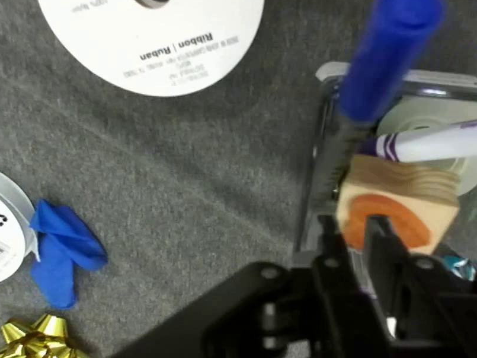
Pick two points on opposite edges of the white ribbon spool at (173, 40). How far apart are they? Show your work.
Physical size ≈ 9.1 cm
Edges: (58, 40), (253, 40)
Size in the image = 253 - 58 = 195 px
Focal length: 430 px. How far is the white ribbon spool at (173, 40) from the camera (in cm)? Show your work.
Depth = focal length · physical size / size in the image = 430 · 9.1 / 195 = 20.1 cm
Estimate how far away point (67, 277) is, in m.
0.289
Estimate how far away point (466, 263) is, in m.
0.305
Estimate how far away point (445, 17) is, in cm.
22.5
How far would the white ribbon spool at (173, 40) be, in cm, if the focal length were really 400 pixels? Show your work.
Depth = focal length · physical size / size in the image = 400 · 9.1 / 195 = 18.7 cm
